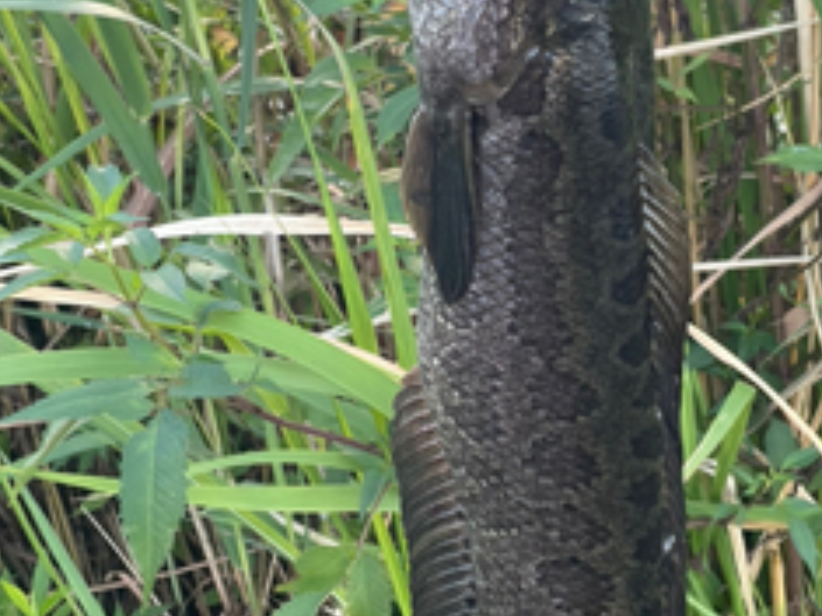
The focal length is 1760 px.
How far back from the lens is the green leaf at (155, 491), in cm? -> 79.7 cm
The green leaf at (155, 491): how long, in cm? -> 8.0 cm
